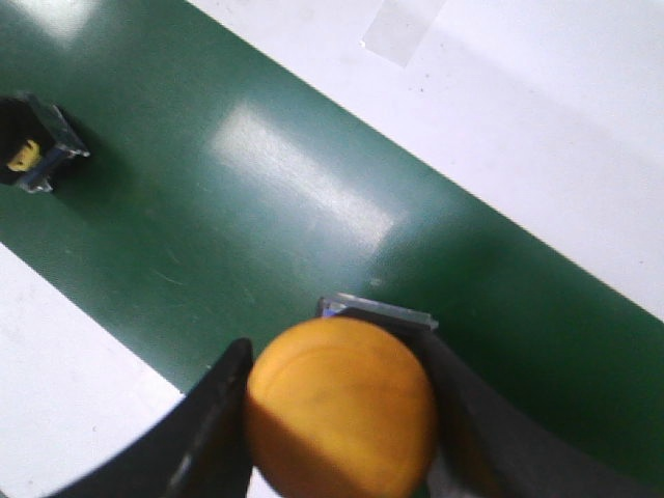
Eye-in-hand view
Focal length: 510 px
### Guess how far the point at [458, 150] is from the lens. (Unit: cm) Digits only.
28.4

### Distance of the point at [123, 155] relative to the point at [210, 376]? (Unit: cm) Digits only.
17.8

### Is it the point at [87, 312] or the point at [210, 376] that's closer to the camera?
point at [210, 376]

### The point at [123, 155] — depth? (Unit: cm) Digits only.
24.3

